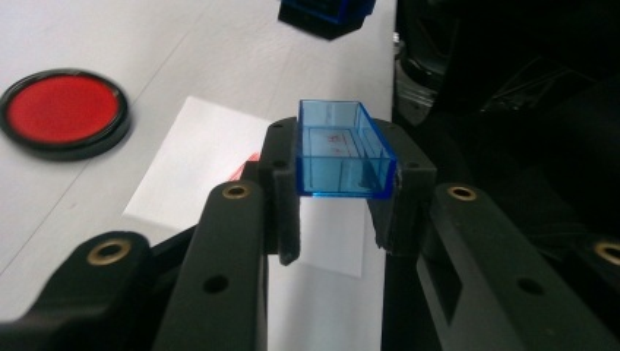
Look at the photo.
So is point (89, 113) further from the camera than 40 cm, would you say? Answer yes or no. no
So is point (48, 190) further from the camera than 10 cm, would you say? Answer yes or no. yes
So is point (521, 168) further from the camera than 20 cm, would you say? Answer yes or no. yes
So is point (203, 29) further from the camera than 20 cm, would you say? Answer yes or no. yes
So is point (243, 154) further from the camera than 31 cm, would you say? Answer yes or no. no
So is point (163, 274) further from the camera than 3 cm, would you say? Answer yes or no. yes
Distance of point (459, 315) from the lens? about 6 cm
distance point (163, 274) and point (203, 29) about 28 cm
